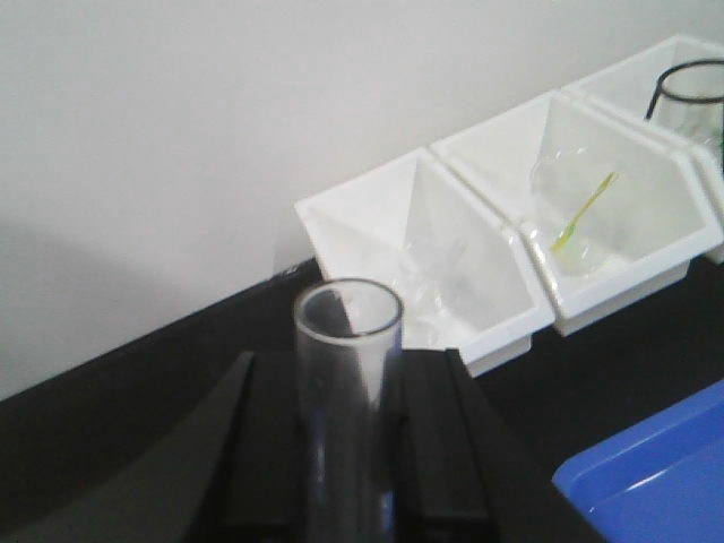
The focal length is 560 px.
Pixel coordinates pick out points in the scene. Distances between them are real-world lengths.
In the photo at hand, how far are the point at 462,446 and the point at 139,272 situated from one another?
61.0 cm

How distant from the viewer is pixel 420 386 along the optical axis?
0.097 metres

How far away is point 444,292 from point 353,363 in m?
0.456

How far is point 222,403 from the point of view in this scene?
93 millimetres

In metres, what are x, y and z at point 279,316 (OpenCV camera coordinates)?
(-0.078, 0.076, 0.630)

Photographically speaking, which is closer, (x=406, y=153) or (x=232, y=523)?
(x=232, y=523)

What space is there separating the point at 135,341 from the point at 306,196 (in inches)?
10.55

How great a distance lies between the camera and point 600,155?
1.788 ft

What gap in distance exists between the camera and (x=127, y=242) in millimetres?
615

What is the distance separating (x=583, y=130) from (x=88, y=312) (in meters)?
0.573

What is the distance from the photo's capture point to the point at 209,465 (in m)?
0.074

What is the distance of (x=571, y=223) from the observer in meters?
0.583

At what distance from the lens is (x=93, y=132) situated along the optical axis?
1.791 feet

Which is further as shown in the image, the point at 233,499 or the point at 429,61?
the point at 429,61

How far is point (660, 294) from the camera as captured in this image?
20.64 inches

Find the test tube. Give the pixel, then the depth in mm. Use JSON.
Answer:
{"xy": [344, 395], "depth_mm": 92}

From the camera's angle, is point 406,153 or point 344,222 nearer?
point 344,222

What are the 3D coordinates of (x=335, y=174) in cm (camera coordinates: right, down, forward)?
(-1.6, -8.8, 65.9)
